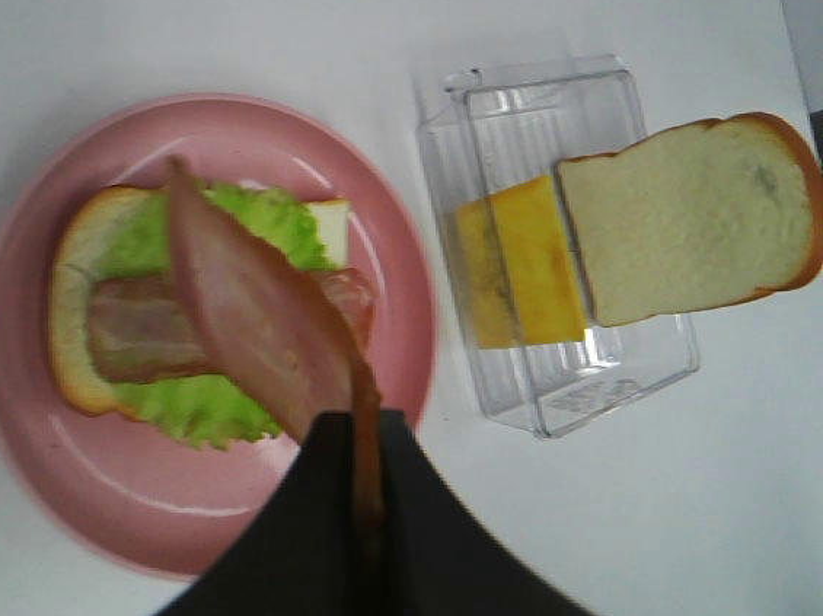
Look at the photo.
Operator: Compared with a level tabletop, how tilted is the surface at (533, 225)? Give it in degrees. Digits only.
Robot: 81
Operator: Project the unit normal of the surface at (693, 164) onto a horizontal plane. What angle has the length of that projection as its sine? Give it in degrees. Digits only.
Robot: 80
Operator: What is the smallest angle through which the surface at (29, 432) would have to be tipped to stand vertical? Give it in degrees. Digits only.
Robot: 53
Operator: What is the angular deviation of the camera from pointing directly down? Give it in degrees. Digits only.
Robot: 34
